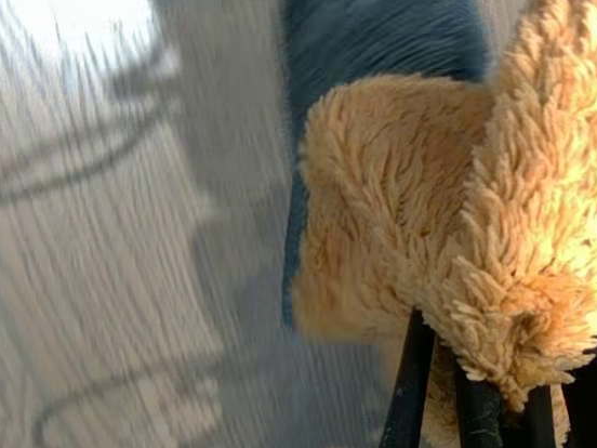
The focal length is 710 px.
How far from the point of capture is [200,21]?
0.475m

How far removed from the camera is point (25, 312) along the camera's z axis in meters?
0.530

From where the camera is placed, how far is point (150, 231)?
520 millimetres

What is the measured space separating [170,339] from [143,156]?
14.0cm

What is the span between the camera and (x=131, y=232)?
519 mm

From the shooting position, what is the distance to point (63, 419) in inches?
22.19

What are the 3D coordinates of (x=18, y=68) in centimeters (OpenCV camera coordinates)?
(-16.3, -9.1, 47.5)

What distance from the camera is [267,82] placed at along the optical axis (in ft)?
1.621

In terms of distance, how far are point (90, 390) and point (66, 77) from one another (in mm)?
228

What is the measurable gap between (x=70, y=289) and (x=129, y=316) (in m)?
0.043

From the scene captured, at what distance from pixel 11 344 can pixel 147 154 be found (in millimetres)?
170

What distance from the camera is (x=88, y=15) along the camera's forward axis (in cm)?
46.9

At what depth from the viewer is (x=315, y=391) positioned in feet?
1.920

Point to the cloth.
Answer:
(517,188)

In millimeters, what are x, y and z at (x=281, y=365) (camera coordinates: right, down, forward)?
(-12, 113, 572)
